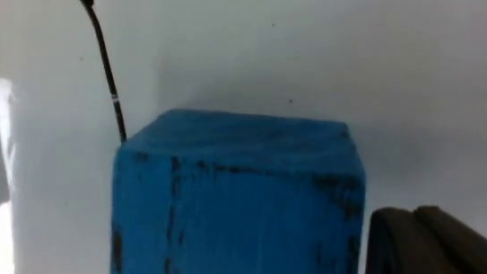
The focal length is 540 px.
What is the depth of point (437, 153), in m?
0.143
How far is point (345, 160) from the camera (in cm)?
10.7
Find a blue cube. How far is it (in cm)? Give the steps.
Pixel: (237, 206)
Opposite edges: (113, 204), (362, 208)
Size in the image = √((362 − 113)² + (208 − 204)²) = 249 px
Physical size ≈ 4.7 cm
Distance = focal length × physical size ÷ size in the image = 540 × 4.7 ÷ 249 = 10.2 cm
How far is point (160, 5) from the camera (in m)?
0.153
